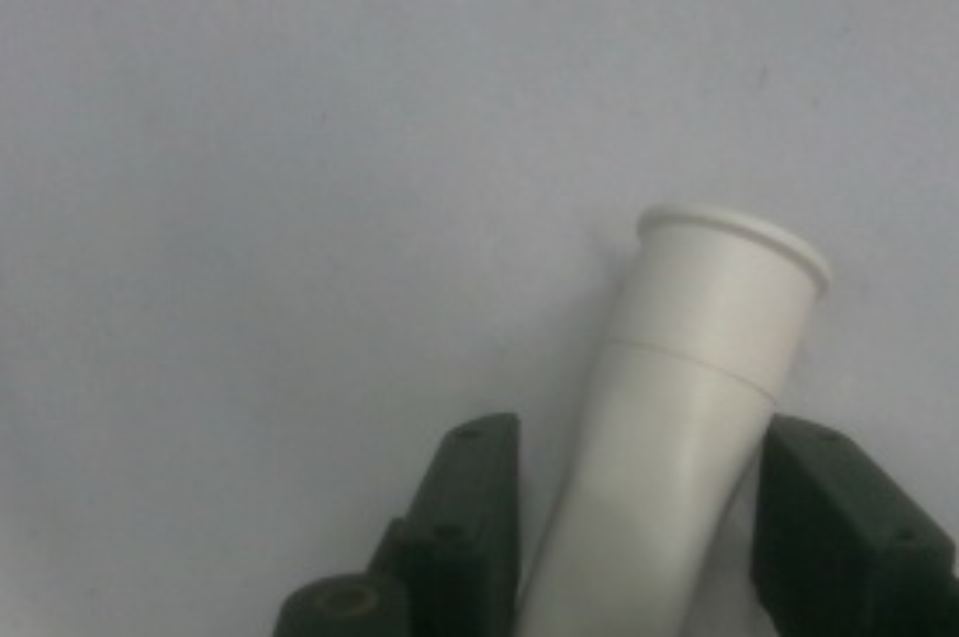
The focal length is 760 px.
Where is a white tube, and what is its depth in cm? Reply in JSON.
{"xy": [726, 281], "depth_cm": 9.5}
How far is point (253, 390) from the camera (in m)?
0.122
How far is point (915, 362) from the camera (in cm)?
11.4
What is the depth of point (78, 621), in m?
0.120
